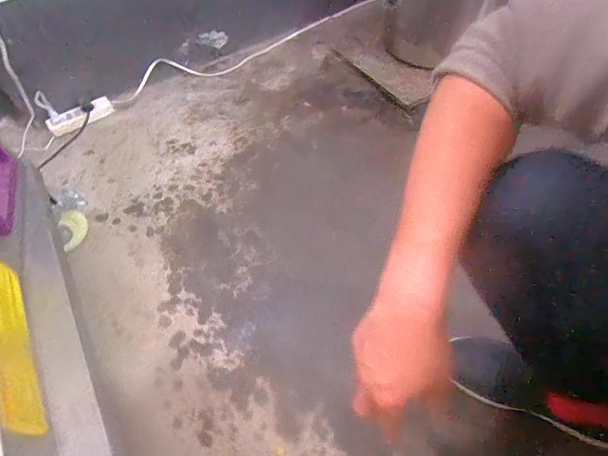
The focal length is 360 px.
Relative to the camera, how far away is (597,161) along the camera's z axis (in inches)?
12.58

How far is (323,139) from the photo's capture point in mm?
1101

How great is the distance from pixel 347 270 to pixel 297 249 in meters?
0.12

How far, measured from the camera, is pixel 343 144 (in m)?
1.07

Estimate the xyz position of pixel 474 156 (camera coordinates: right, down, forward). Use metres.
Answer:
(0.153, -0.065, 0.325)

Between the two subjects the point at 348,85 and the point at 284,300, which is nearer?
the point at 284,300

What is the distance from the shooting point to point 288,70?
4.425 feet

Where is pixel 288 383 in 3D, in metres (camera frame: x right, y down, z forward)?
(-0.028, 0.282, 0.657)

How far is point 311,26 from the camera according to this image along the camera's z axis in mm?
1205

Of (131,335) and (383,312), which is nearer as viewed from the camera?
(383,312)

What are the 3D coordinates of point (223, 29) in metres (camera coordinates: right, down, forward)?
(-0.289, -0.711, 1.297)

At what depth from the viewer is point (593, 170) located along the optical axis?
32.8 cm

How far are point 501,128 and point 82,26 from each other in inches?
49.73

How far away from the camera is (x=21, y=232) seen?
60.4 cm

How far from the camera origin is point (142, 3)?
50.27 inches

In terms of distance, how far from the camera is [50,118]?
1.08 metres

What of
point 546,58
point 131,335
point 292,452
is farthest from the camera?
point 131,335

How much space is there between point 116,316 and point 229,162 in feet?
1.61

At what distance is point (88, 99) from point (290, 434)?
1126mm

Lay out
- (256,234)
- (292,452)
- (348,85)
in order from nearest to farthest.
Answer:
(292,452) → (256,234) → (348,85)

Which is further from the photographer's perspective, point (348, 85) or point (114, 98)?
point (348, 85)

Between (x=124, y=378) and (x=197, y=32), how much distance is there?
3.914 feet

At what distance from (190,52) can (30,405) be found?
131.6 centimetres
